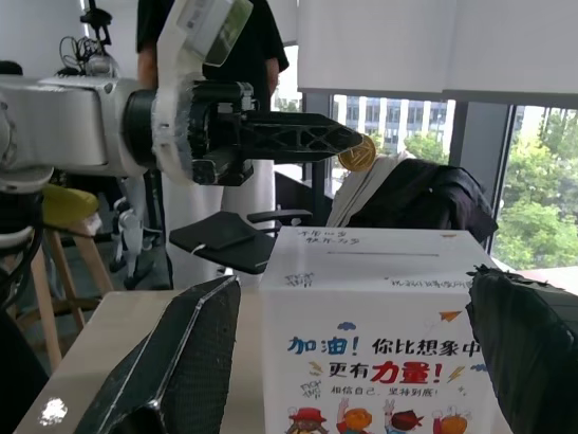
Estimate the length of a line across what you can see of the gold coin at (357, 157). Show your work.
Physical span ≈ 2.3 cm
Opposite edges: (346, 168), (374, 144)
Span in pixels = sqrt((374 - 346)^2 + (168 - 144)^2) = 37 px
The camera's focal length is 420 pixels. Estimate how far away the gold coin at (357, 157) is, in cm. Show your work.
Depth = focal length * physical span / span in pixels = 420 * 2.3 / 37 = 26.1 cm
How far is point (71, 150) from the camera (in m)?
0.245
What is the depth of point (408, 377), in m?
0.270
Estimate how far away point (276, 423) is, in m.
0.292
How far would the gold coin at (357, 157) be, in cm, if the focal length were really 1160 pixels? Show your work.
Depth = focal length * physical span / span in pixels = 1160 * 2.3 / 37 = 72.1 cm
